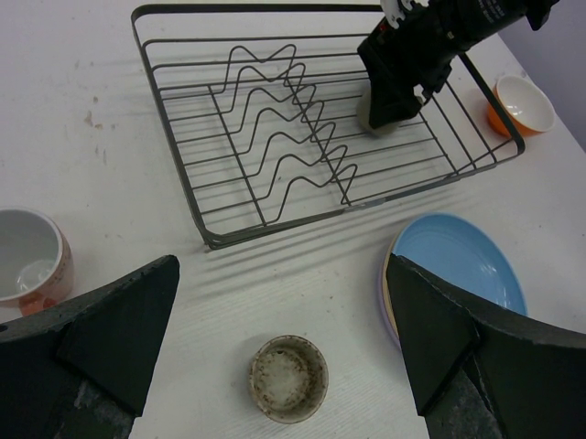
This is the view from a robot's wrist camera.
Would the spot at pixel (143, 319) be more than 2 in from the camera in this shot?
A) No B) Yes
B) Yes
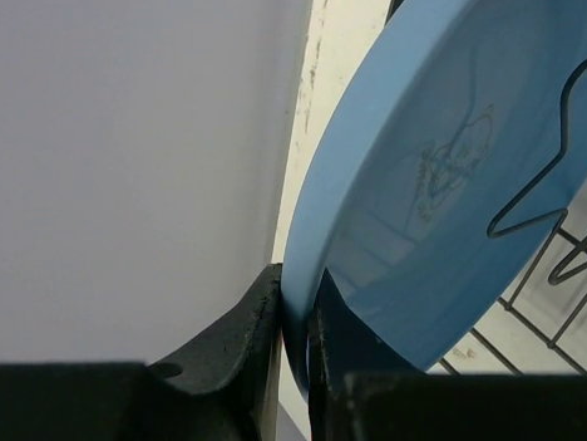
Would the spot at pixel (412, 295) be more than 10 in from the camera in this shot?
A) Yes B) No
B) No
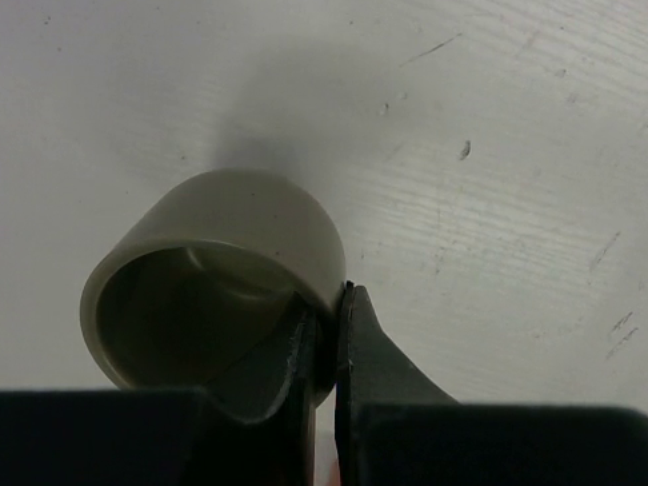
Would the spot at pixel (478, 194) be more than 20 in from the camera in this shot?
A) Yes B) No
B) No
